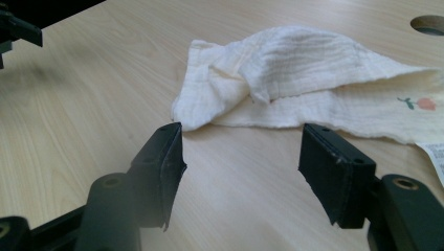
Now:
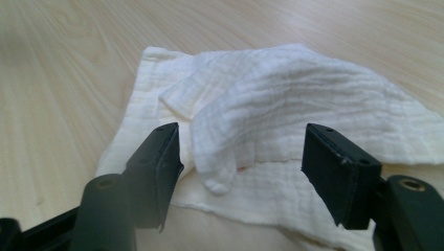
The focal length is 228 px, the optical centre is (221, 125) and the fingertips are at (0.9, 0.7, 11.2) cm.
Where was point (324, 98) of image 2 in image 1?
[318, 53]
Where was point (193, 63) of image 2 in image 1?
[225, 49]
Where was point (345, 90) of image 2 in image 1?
[330, 46]
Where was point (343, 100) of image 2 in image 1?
[330, 53]
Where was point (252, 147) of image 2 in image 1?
[277, 85]
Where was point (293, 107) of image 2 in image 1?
[300, 60]
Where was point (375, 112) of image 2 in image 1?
[350, 56]
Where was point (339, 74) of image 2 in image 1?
[325, 37]
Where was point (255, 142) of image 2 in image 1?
[278, 82]
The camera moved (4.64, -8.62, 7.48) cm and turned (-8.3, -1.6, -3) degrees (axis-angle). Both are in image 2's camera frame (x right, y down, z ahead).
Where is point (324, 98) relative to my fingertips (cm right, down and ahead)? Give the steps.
Same point in image 1: (318, 53)
Lens distortion: small
Corrected for the turn = (318, 53) rotated by (8.3, 1.6, 3) degrees = (336, 19)
Parallax in y = 19 - 98 = -79 px
Pixels from centre = 19 - 125 = -106 px
Depth = (focal length × move down - pixels from centre × move ahead) / parallax = (228 × (-8.62) - (-106) × 7.48) / (-79) = (-1965.36 - (-792.88)) / (-79) = -1172.48 / (-79) = 14.8 cm
Right of the camera = (x - centre x) × depth / focal length = (324 - 221) × 14.8 / 228 = 6.7 cm
Down from the camera = (y - centre y) × depth / focal length = (98 - 125) × 14.8 / 228 = -1.8 cm
From the fingertips = (right, down, depth) - fingertips = (6.7, -1.8, 14.8) - (0.9, 0.7, 11.2) = (5.8, -2.5, 3.6) cm
Between the fingers? no
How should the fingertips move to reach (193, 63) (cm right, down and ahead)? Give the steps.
Same point in image 1: (225, 49)
Lens distortion: small
Corrected for the turn = (225, 49) rotated by (8.3, 1.6, 3) degrees = (237, 11)
Parallax in y = 11 - 63 = -52 px
Pixels from centre = 11 - 125 = -114 px
Depth = (focal length × move down - pixels from centre × move ahead) / parallax = (228 × (-8.62) - (-114) × 7.48) / (-52) = (-1965.36 - (-852.72)) / (-52) = -1112.64 / (-52) = 21.4 cm
Right of the camera = (x - centre x) × depth / focal length = (193 - 221) × 21.4 / 228 = -2.6 cm
Down from the camera = (y - centre y) × depth / focal length = (63 - 125) × 21.4 / 228 = -5.8 cm
From the fingertips = (right, down, depth) - fingertips = (-2.6, -5.8, 21.4) - (0.9, 0.7, 11.2) = (-3.5, -6.5, 10.2) cm
Between the fingers? no
